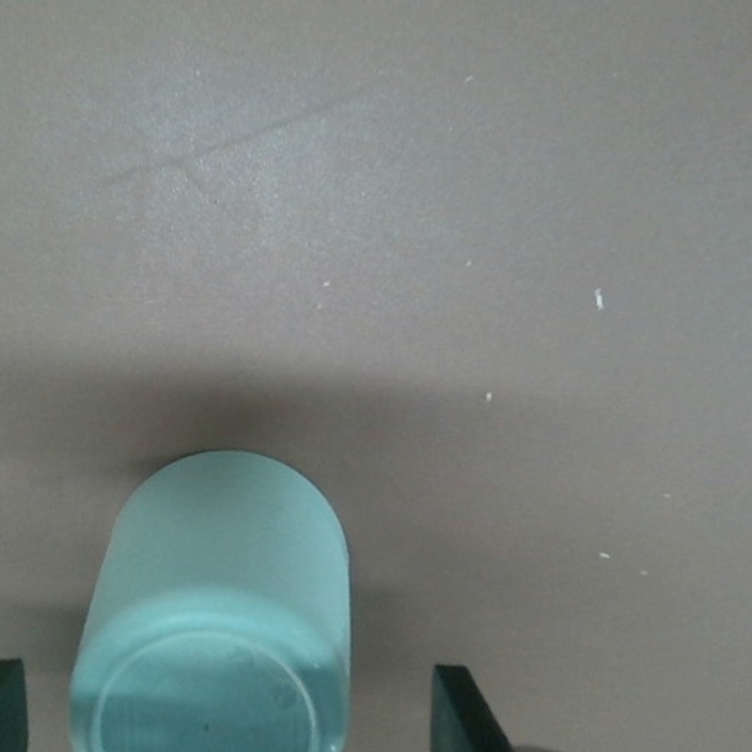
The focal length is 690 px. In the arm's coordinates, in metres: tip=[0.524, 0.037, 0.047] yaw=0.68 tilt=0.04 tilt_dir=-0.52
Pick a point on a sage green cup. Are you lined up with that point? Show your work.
Sage green cup: pixel (214, 662)
Spot straight below the gripper: (235, 681)
Gap right in the picture ≈ -0.002 m
Gap up in the picture ≈ 0.021 m
Picture right, in the arm's axes = (cos(yaw), sin(yaw)) = (cos(0.68), sin(0.68)) = (0.778, 0.629)
Picture up, in the arm's axes = (-sin(yaw), cos(yaw)) = (-0.629, 0.778)
Move = gap right · picture right + gap up · picture up = -0.002 · (0.778, 0.629) + 0.021 · (-0.629, 0.778) = (-0.015, 0.015) m
New position = tip + move = (0.524, 0.037) + (-0.015, 0.015) = (0.509, 0.052) m
Distance to move = √((-0.015)² + 0.015²) = 0.021 m
Lined up (within 0.02 m)? 0.021 ≥ 0.02, so no
